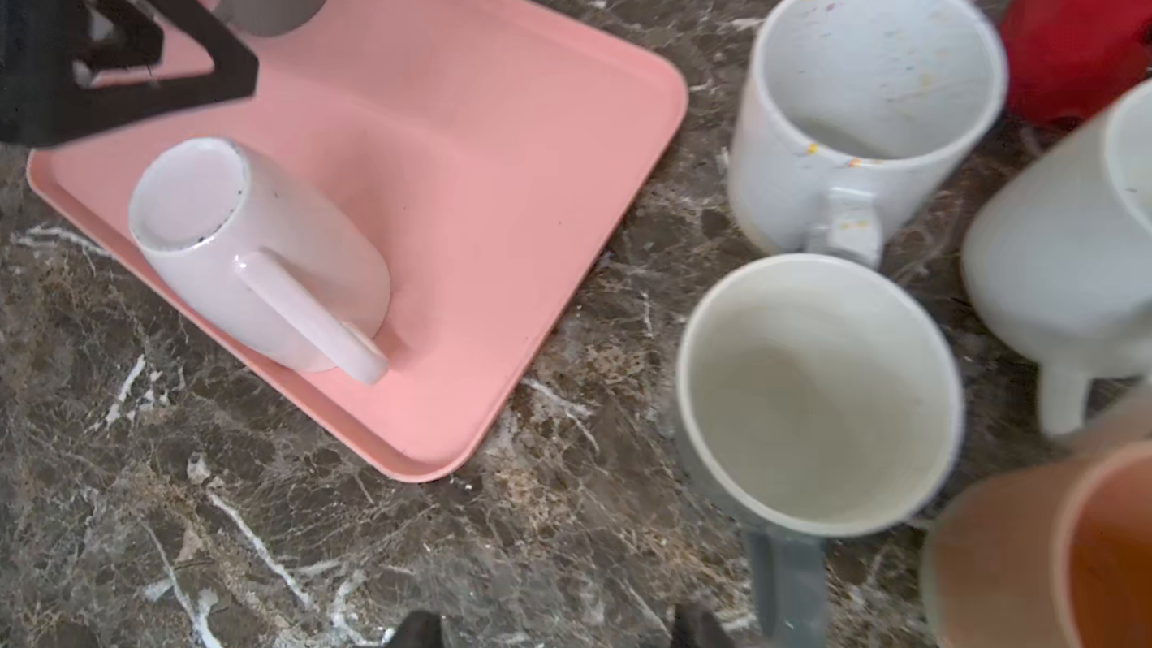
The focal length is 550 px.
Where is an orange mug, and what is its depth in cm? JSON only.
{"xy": [1129, 582], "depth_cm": 21.3}
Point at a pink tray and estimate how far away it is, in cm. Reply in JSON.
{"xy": [480, 122], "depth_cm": 34.1}
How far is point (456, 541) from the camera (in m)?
0.26
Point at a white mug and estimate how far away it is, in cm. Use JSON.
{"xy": [263, 257], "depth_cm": 22.2}
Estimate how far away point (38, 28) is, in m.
0.14
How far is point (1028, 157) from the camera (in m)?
0.29
